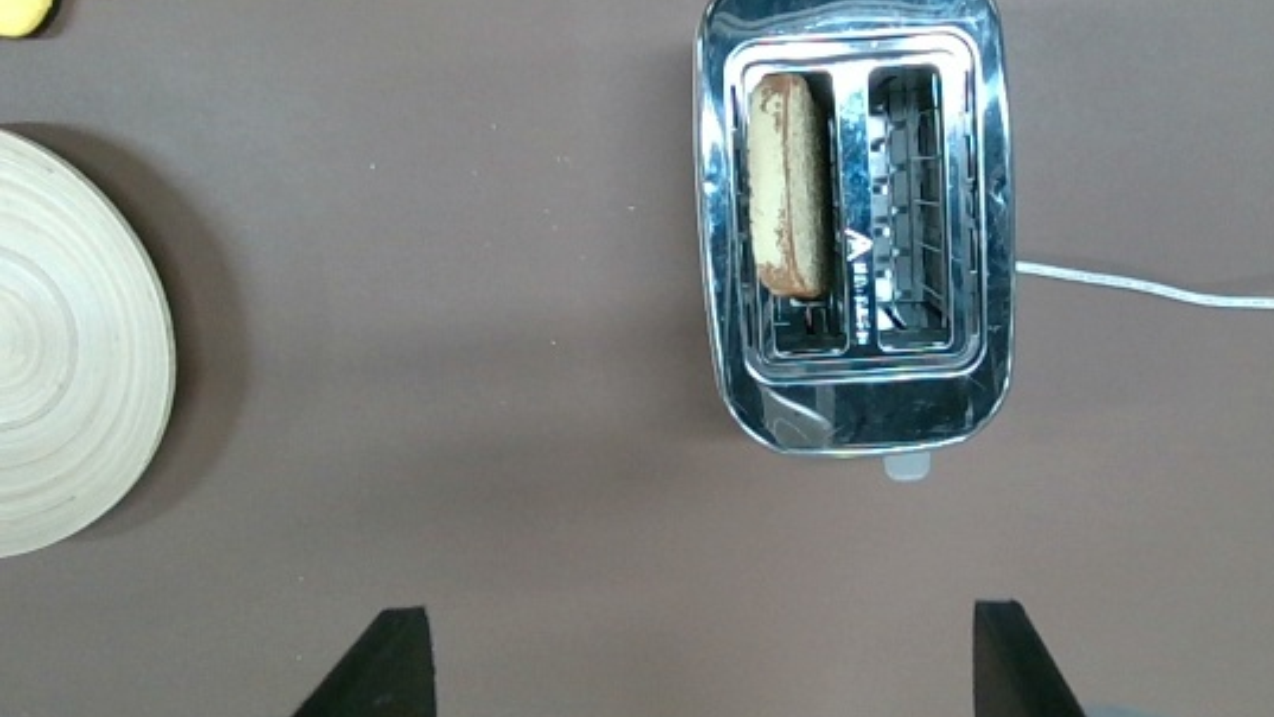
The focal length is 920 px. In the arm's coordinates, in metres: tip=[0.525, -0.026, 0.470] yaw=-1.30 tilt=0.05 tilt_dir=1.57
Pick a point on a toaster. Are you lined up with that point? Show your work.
Toaster: pixel (850, 86)
Going straight down, the gripper lands at: (764, 342)
Offset right in the picture ≈ 0.044 m
Offset up in the picture ≈ 0.126 m
Picture right, in the arm's axes = (cos(yaw), sin(yaw)) = (cos(-1.30), sin(-1.30)) = (0.267, -0.964)
Picture up, in the arm's axes = (-sin(yaw), cos(yaw)) = (0.964, 0.267)
Move = offset right × picture right + offset up × picture up = 0.044 × (0.267, -0.964) + 0.126 × (0.964, 0.267) = (0.133, -0.009) m
Goal = tip + move = (0.525, -0.026) + (0.133, -0.009) = (0.658, -0.035) m
Length of the move = √(0.133² + (-0.009)²) = 0.133 m
Lined up (within 0.02 m)? 0.133 ≥ 0.02, so no
